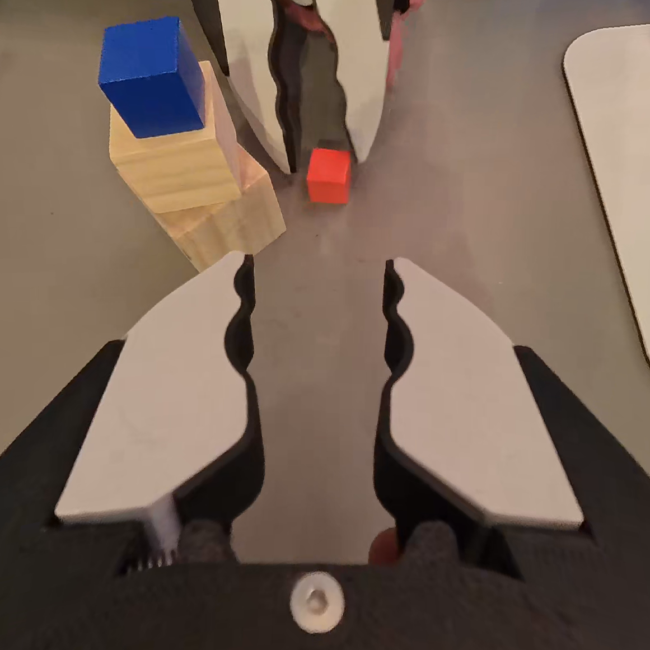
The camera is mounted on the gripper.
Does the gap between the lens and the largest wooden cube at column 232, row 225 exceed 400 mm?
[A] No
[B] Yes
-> A
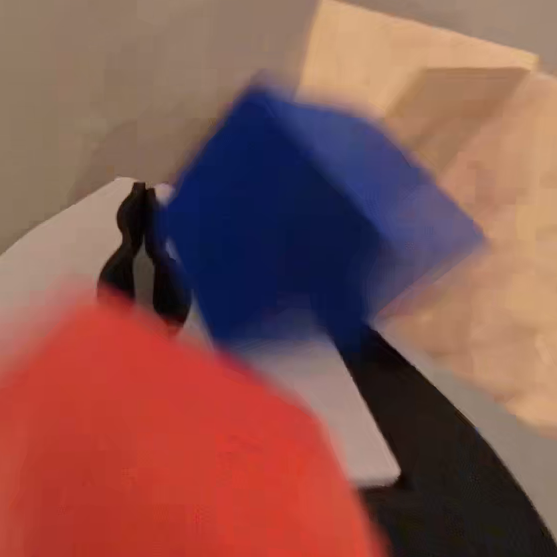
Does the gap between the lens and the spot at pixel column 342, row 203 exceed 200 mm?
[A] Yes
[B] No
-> B
